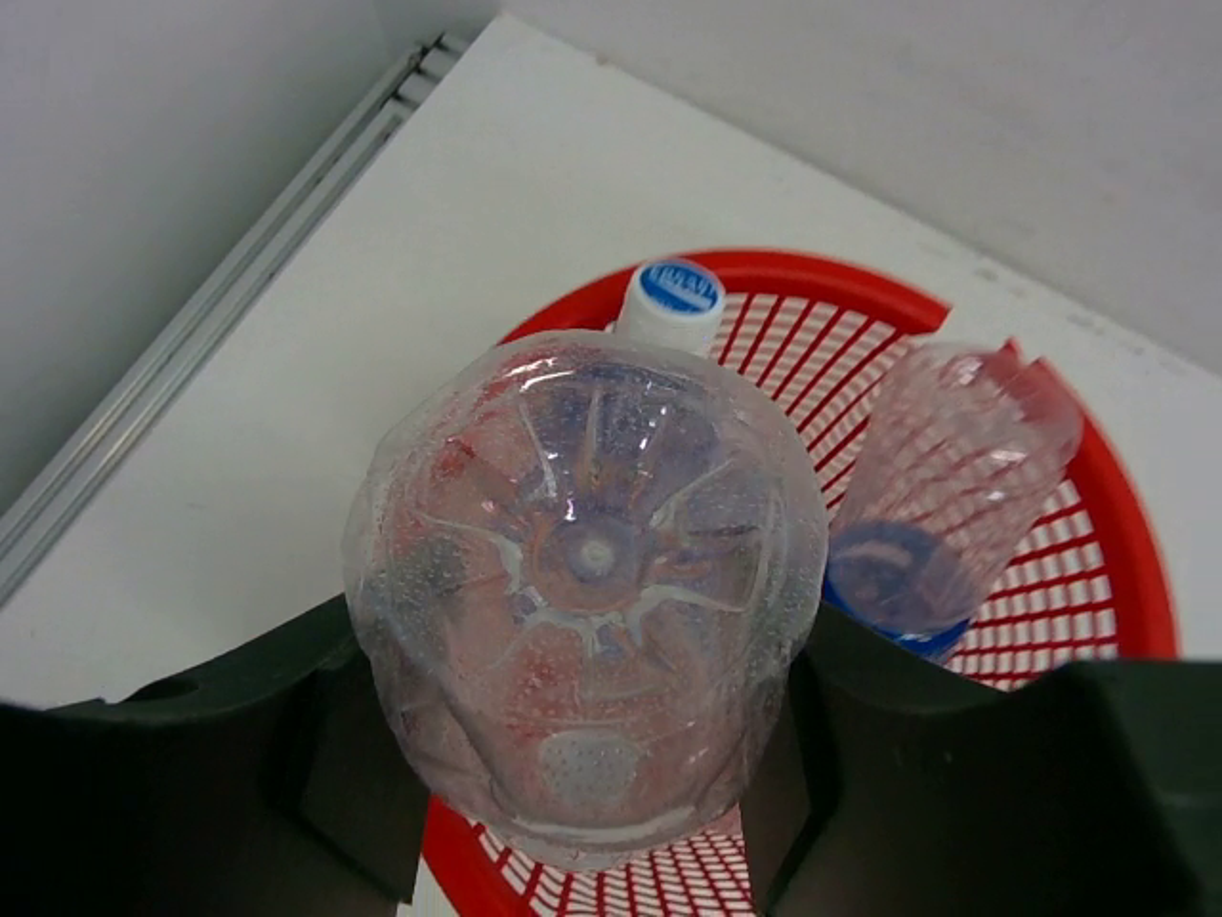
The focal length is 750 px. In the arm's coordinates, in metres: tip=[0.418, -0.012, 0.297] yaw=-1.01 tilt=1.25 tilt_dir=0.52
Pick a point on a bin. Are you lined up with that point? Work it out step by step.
Bin: at (1070, 574)
Spot straight below the gripper: (552, 679)
Gap right in the picture ≈ 0.183 m
Gap up in the picture ≈ 0.021 m
Picture right, in the arm's axes = (cos(yaw), sin(yaw)) = (cos(-1.01), sin(-1.01)) = (0.532, -0.847)
Picture up, in the arm's axes = (-sin(yaw), cos(yaw)) = (0.847, 0.532)
Move = gap right × picture right + gap up × picture up = 0.183 × (0.532, -0.847) + 0.021 × (0.847, 0.532) = (0.115, -0.144) m
Goal = tip + move = (0.418, -0.012) + (0.115, -0.144) = (0.533, -0.156) m
Length of the move = √(0.115² + (-0.144)²) = 0.184 m
Lined up (within 0.02 m)? 0.184 ≥ 0.02, so no
